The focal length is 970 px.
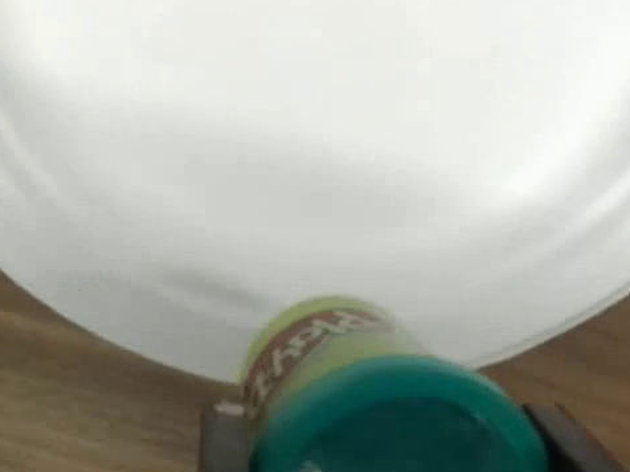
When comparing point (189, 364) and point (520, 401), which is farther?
point (520, 401)

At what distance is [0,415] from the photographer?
255 mm

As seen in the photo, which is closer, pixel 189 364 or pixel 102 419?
pixel 189 364

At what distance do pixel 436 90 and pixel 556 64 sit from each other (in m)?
0.029

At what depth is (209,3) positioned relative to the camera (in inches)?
9.10

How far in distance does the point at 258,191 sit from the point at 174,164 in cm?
2.2

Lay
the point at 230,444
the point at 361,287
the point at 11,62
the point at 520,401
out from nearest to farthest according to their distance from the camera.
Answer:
the point at 230,444 → the point at 11,62 → the point at 361,287 → the point at 520,401

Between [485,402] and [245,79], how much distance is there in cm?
11.6

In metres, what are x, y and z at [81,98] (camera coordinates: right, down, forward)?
(-0.056, -0.033, 0.230)

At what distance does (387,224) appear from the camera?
0.816ft

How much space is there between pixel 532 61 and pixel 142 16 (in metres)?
0.093

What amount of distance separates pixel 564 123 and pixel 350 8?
0.060 meters

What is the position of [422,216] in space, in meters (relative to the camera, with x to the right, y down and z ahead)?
(0.026, -0.005, 0.249)

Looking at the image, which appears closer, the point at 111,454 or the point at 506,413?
the point at 506,413

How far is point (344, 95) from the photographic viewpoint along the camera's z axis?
0.789 feet

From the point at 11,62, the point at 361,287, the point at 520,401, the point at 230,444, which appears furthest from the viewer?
the point at 520,401

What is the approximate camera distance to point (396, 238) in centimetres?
24.9

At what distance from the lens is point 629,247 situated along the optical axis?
0.789 feet

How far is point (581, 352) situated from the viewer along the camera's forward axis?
269 millimetres

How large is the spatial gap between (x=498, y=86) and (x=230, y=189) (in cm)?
6.9

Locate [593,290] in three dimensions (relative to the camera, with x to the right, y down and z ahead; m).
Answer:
(0.066, 0.014, 0.242)

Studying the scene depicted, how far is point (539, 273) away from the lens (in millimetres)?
242

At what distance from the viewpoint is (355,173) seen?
9.65 inches
